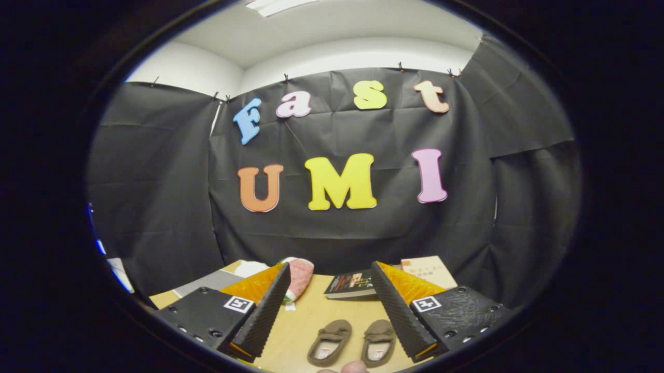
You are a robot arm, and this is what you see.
Quick one: the point at (x=387, y=68) or the point at (x=468, y=219), which is farther out from the camera? -> point at (x=387, y=68)
Say whether the point at (x=200, y=134) is located less than 200 cm from the camera that shot this. (Y/N) -> Y
What's the distance between the point at (x=387, y=68) and the point at (x=200, y=134)? Report lengths in centimetres. Digits only. -> 147.7
Guess how far the point at (x=225, y=112) is from the lens. Report lengths in centimetres. Digits only. -> 102.0
Say the depth of the point at (x=398, y=132). Report lengths in centimetres. Digits only. -> 78.6
Could you check if the point at (x=212, y=249) is closer to the camera than 200 cm? (Y/N) -> Y
The point at (x=205, y=124) — depth? Report lengths in centimetres. Digits only. -> 91.4
